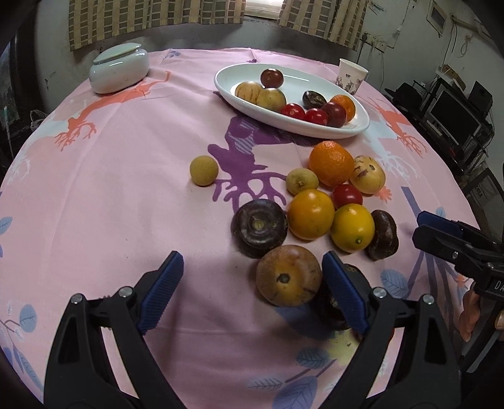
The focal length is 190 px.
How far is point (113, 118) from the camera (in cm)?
21.0
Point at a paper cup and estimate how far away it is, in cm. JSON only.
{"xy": [352, 74], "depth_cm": 31.7}
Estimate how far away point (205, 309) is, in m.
0.110
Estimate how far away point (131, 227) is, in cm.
13.4
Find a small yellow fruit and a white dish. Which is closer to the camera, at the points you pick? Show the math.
Small yellow fruit: pixel (203, 169), depth ≈ 15.8 cm
White dish: pixel (296, 81), depth ≈ 33.7 cm
Depths: 15.8 < 33.7
Answer: small yellow fruit
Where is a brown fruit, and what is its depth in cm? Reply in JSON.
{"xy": [289, 273], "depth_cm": 10.3}
